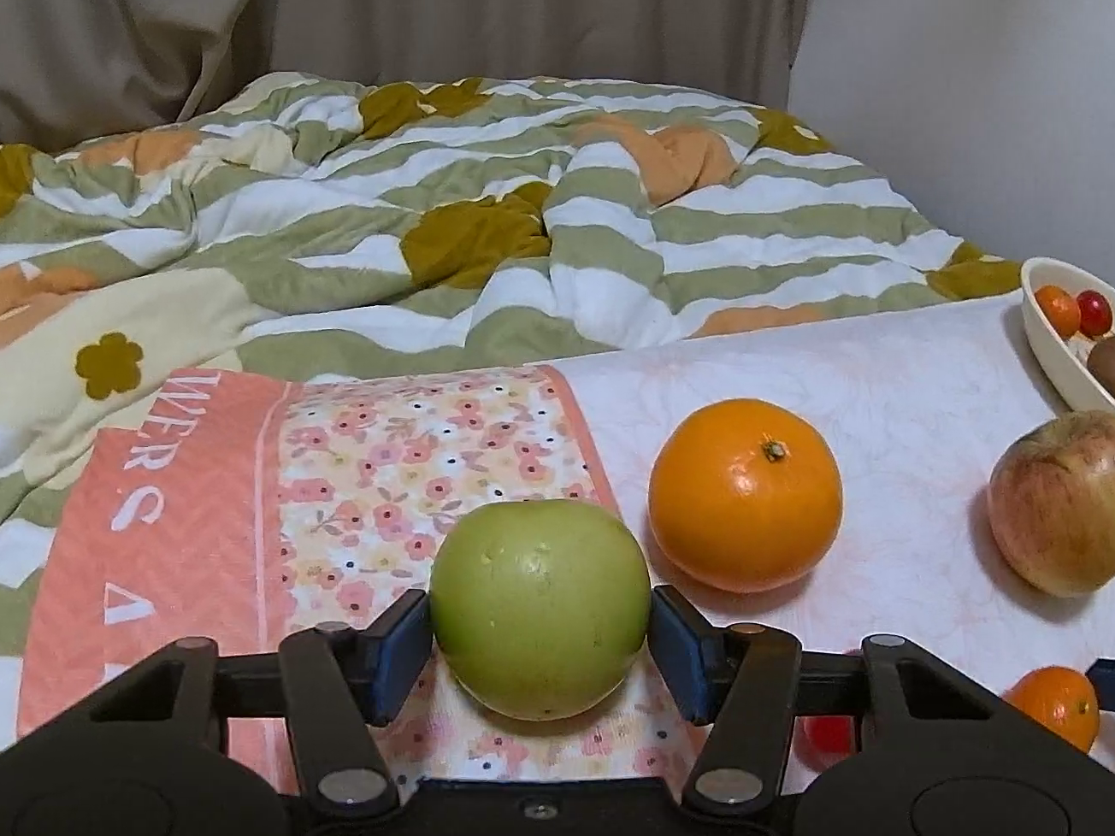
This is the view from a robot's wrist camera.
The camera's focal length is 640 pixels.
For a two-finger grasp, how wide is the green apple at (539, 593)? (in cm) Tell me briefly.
4.8 cm or so.
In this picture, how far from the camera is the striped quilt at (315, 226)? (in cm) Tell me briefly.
The camera is 62.8 cm from the striped quilt.
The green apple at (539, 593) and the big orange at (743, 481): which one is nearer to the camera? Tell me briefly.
The green apple is the nearer one.
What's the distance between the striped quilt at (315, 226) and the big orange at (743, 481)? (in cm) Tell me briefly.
About 60.8 cm, straight-line.
